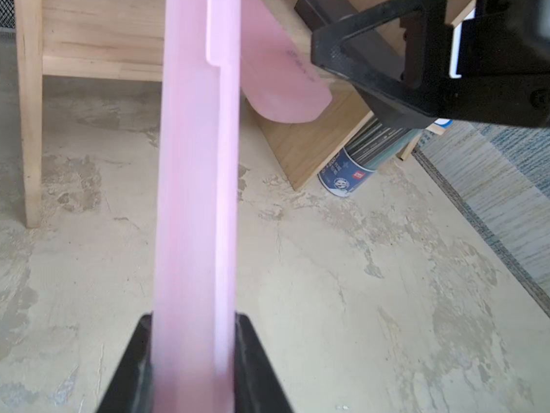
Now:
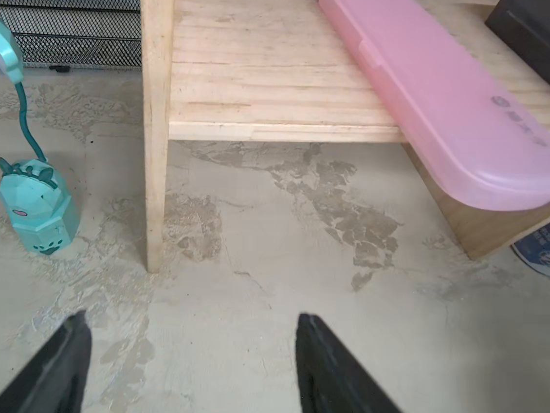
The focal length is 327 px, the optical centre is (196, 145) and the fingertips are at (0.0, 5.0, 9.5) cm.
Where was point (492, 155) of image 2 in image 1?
[282, 85]
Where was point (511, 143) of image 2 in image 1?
[295, 79]
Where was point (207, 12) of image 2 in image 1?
out of view
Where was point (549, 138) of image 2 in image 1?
[317, 77]
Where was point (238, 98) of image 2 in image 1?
[106, 42]
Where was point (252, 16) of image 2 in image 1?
out of view
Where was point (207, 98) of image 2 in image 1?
[78, 39]
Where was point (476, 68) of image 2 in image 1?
[282, 34]
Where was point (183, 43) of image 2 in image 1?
out of view
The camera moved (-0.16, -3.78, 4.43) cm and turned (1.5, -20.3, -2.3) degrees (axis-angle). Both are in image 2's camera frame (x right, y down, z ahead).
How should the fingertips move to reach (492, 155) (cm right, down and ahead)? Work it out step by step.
Same point in image 1: (282, 85)
Lens distortion: small, but non-square pixels can throw off triangulation
Estimated depth ~ 17.4 cm
Right of the camera ~ 15.9 cm
Down from the camera ~ 0.5 cm
Offset = (right, down, depth) - fingertips = (15.9, 0.5, 17.4) - (0.0, 5.0, 9.5) = (15.9, -4.5, 7.9) cm
Would the fingertips close on that exact spot? no
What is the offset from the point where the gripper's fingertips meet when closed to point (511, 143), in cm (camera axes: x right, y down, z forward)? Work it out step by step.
Same point in image 1: (295, 79)
Lens distortion: small
Without the rotation = (295, 79) rotated by (-1.5, 20.3, 2.3) degrees = (446, 83)
Disparity in x = 446 - 511 = -65 px
Pixels from centre = 446 - 196 = 250 px
Depth = (focal length * move right - pixels from centre * move ahead) / disparity = (327 * (-0.16) - 250 * 4.43) / (-65) = (-52.32 - 1107.5) / (-65) = -1159.82 / (-65) = 17.8 cm
Right of the camera ~ 17.3 cm
Down from the camera ~ -0.1 cm
Offset = (right, down, depth) - fingertips = (17.3, -0.1, 17.8) - (0.0, 5.0, 9.5) = (17.3, -5.1, 8.3) cm
Would the fingertips close on that exact spot? no
